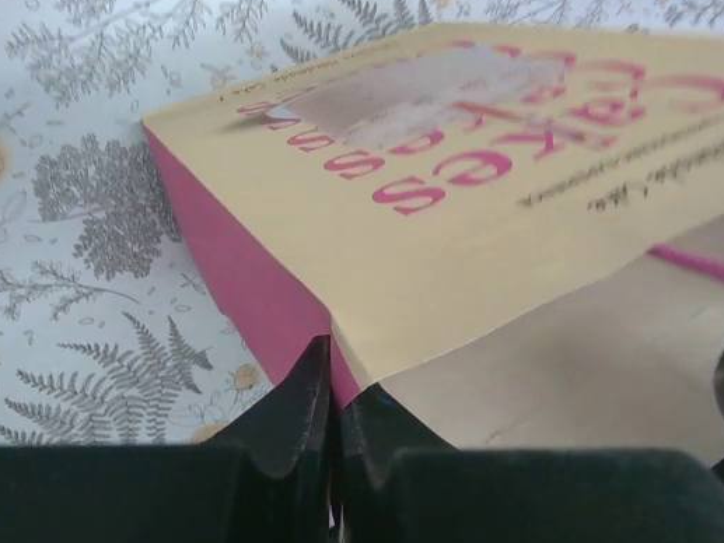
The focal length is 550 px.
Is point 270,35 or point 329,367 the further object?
point 270,35

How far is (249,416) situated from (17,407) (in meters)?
0.320

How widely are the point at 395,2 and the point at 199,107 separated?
0.164 meters

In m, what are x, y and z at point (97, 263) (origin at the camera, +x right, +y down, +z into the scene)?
(-0.166, -0.005, 0.336)

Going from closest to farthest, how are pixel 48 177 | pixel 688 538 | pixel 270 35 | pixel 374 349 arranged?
1. pixel 688 538
2. pixel 374 349
3. pixel 48 177
4. pixel 270 35

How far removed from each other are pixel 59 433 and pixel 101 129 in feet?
0.643

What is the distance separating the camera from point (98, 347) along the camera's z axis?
0.346 metres

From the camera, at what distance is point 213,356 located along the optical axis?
1.240 feet

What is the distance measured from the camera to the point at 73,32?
309 mm

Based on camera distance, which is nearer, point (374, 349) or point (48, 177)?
point (374, 349)

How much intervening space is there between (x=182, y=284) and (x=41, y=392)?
111 mm

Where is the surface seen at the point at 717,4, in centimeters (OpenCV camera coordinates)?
(32.0, -23.9, 50.8)

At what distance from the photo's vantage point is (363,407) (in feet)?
0.308

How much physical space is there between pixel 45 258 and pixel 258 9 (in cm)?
20.4

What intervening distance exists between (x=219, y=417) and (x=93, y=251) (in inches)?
5.69

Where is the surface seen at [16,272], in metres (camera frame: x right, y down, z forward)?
(-0.207, 0.000, 0.319)

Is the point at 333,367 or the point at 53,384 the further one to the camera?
the point at 53,384

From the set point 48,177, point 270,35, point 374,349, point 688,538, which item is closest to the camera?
point 688,538

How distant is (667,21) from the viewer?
485 mm

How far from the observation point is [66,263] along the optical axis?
0.329 metres

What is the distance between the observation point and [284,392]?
0.331ft

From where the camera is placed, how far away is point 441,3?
0.398 m

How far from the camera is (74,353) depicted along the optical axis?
1.116 ft
